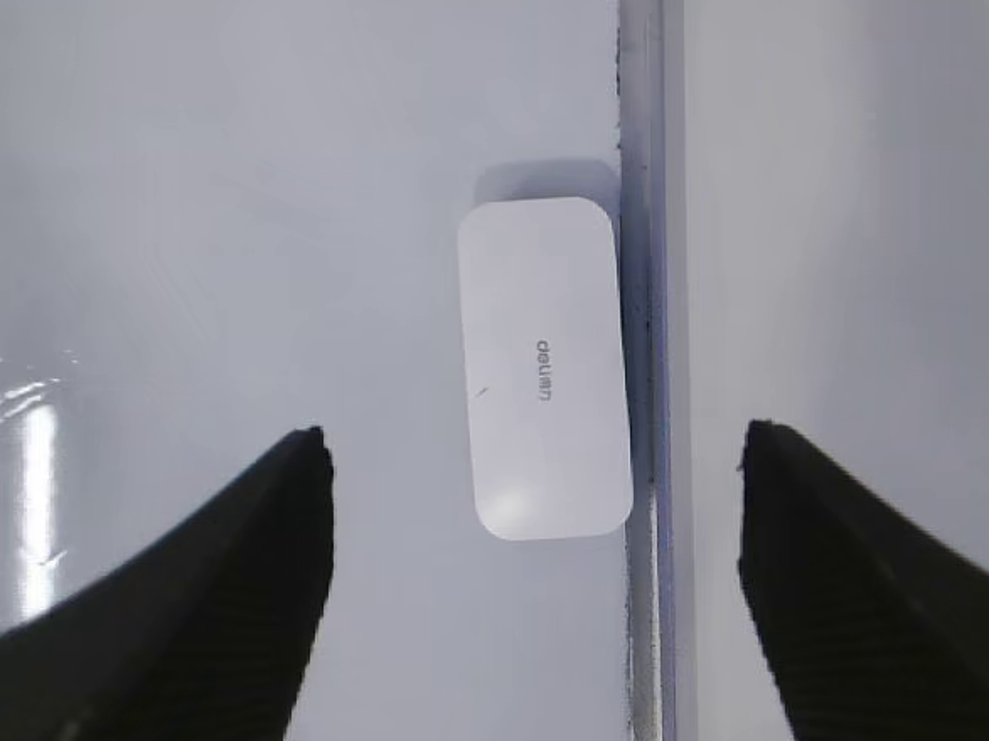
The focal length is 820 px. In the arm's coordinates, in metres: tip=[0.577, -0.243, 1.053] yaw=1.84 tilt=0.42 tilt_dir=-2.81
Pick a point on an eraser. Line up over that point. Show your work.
Eraser: pixel (545, 369)
Going straight down, the gripper lands at: (540, 366)
Offset right in the picture ≈ 0.002 m
Offset up in the picture ≈ -0.001 m
Picture right, in the arm's axes = (cos(yaw), sin(yaw)) = (cos(1.84), sin(1.84)) = (-0.266, 0.964)
Picture up, in the arm's axes = (-sin(yaw), cos(yaw)) = (-0.964, -0.266)
Move = offset right × picture right + offset up × picture up = 0.002 × (-0.266, 0.964) + (-0.001) × (-0.964, -0.266) = (0.000, 0.002) m
New position = tip + move = (0.577, -0.243) + (0.000, 0.002) = (0.577, -0.241) m
Length of the move = √(0.000² + 0.002²) = 0.002 m
Already lined up (within 0.02 m)? 0.002 < 0.02, so yes
